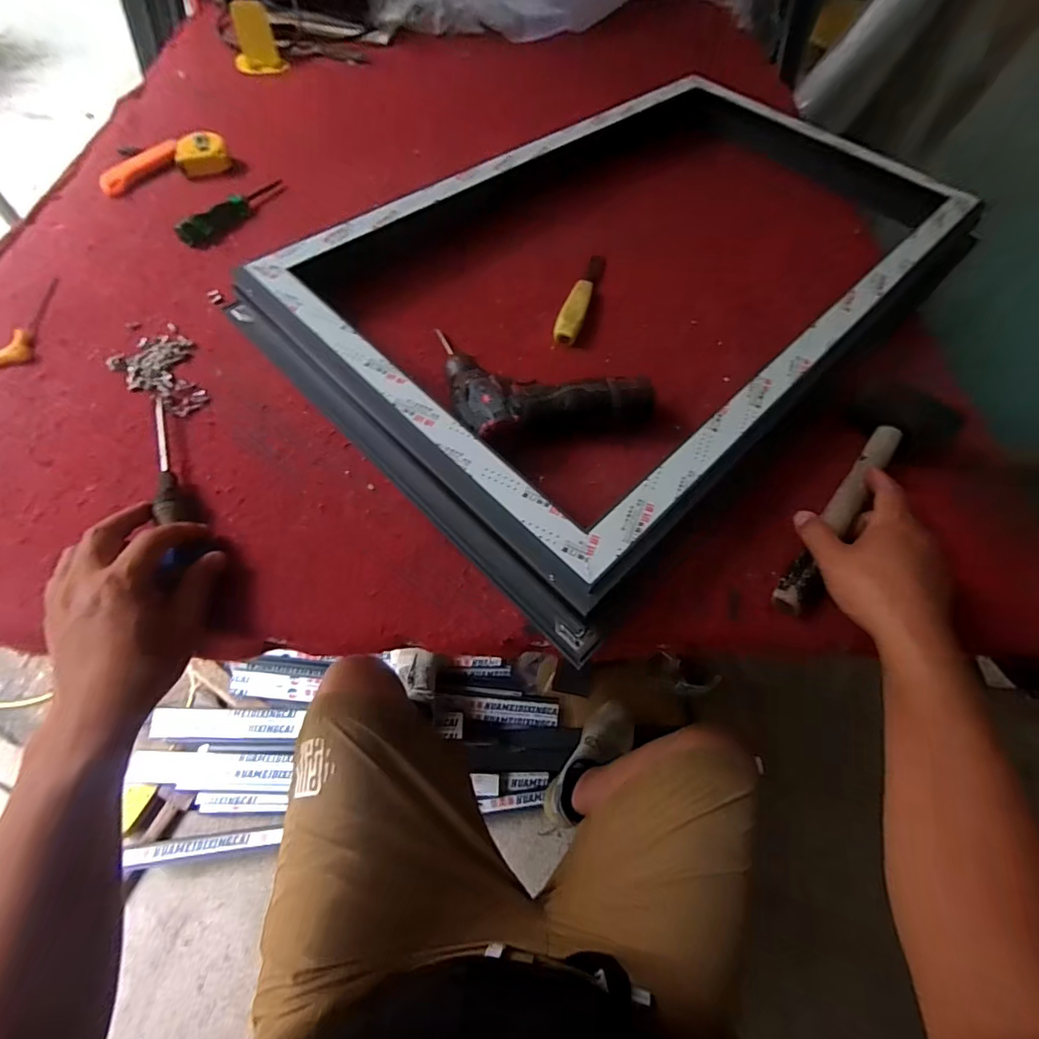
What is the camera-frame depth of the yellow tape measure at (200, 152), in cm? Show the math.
Edge pixels: (174, 160), (232, 160)
Physical size across the view ≈ 8.8 cm
Size in pixels = 232 − 174 = 58 px
Focal length ≈ 490 px
Distance = focal length × physical size / size in pixels = 490 × 8.8 / 58 = 74.3 cm
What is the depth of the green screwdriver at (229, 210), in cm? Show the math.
Edge pixels: (177, 237), (283, 185)
Physical size across the view ≈ 16.6 cm
Size in pixels = √((283 − 177)² + (237 − 185)²) = 118 px
Distance = focal length × physical size / size in pixels = 490 × 16.6 / 118 = 68.9 cm
